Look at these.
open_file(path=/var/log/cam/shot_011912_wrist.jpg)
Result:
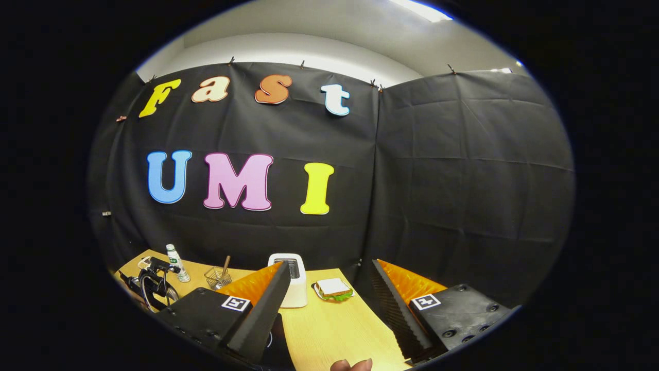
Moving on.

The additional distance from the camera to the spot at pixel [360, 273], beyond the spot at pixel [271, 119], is 18.9 cm.
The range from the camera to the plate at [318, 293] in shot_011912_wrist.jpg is 49.5 cm.
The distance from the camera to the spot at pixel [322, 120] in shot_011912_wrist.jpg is 93.3 cm.
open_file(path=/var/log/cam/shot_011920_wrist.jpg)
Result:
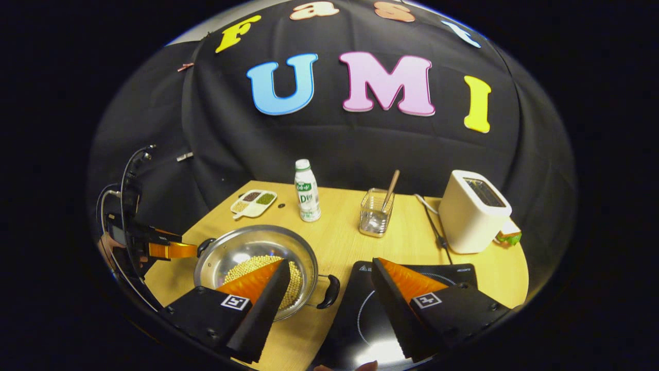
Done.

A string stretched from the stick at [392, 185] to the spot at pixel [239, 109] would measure 75.7 cm.
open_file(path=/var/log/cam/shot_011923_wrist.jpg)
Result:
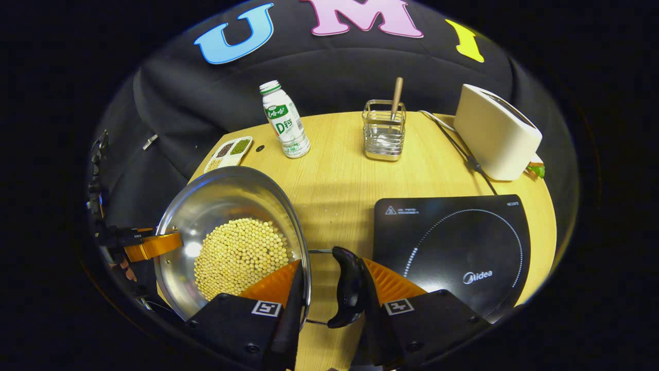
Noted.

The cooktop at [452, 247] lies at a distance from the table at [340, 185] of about 21.8 cm.
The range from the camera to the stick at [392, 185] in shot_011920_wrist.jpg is 43.5 cm.
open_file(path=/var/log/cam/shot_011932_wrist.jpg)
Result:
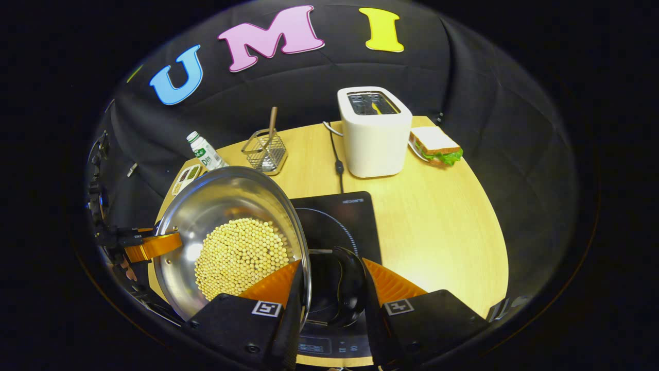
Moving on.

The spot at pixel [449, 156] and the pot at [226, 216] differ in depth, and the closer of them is the pot at [226, 216].
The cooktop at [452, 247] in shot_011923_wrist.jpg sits 14.7 cm from the camera.
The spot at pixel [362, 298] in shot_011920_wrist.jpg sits 21.8 cm from the camera.
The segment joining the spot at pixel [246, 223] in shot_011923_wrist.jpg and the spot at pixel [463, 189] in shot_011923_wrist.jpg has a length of 36.5 cm.
